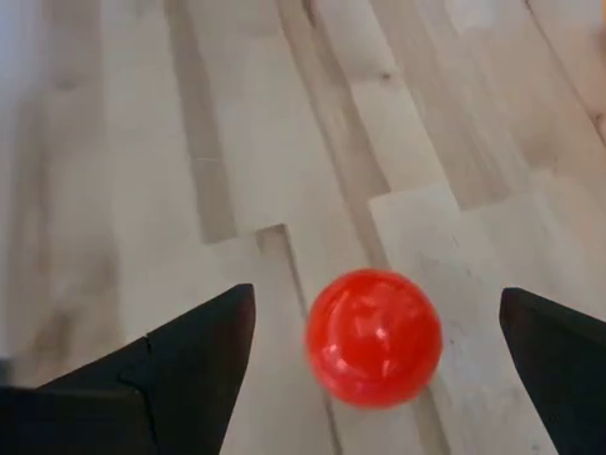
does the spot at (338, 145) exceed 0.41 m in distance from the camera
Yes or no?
No.
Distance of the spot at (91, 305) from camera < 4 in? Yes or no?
No.
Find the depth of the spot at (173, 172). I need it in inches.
About 9.2 in.
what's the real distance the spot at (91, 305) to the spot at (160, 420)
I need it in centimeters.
About 16.7 cm.
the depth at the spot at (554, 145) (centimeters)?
About 20.6 cm.
